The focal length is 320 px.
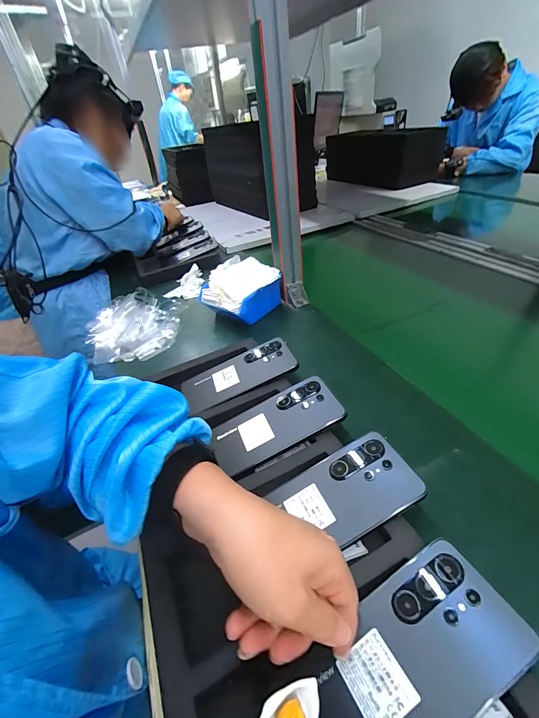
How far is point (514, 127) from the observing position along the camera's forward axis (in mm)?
1412

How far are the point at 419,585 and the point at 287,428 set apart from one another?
0.183 meters

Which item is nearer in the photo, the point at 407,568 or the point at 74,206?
the point at 407,568

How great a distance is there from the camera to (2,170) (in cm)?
89.3

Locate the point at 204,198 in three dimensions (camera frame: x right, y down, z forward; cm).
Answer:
(-31.3, -77.7, 154.6)

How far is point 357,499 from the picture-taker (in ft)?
0.955

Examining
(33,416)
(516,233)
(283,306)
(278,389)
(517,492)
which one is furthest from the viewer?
(516,233)

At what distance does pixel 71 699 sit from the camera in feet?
0.545

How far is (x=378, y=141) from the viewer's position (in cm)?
130.4

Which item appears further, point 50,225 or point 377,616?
point 50,225

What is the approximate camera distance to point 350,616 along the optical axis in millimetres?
213

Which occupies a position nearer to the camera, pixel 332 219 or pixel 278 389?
pixel 278 389

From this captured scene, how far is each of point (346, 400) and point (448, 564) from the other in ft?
0.748

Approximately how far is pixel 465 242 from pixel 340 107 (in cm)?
186.5

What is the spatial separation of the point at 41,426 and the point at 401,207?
1.278 meters

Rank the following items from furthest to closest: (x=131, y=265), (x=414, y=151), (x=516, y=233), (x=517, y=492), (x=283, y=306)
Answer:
(x=516, y=233), (x=414, y=151), (x=131, y=265), (x=283, y=306), (x=517, y=492)

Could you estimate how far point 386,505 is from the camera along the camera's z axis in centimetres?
27.9

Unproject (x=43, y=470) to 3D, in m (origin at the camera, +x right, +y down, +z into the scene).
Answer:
(-0.151, 0.075, 0.214)

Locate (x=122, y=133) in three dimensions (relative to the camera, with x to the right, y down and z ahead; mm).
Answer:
(-470, -720, 1022)

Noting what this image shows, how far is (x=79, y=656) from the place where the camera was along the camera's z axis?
18.7 centimetres

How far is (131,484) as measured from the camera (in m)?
0.223

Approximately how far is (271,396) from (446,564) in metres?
0.241
